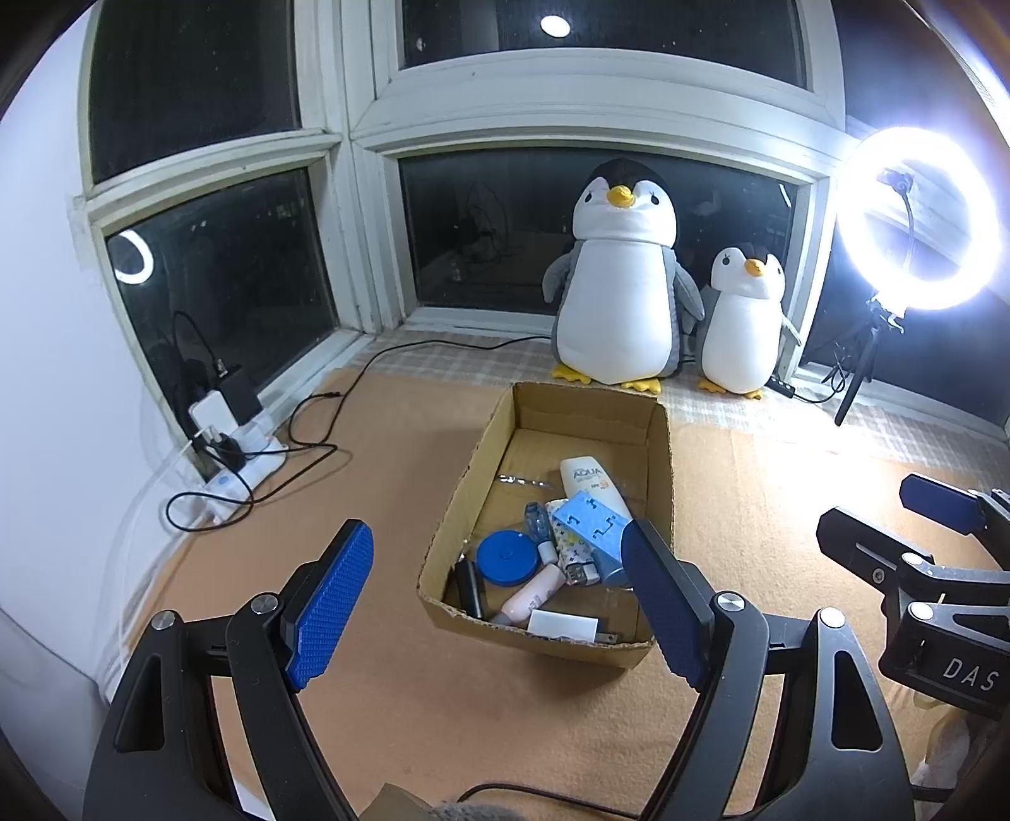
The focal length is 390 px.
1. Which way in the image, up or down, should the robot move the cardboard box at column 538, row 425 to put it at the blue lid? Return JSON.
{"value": "down"}
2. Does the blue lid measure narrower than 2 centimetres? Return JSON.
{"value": false}
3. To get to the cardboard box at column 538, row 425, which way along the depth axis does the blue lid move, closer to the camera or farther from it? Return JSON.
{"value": "farther"}
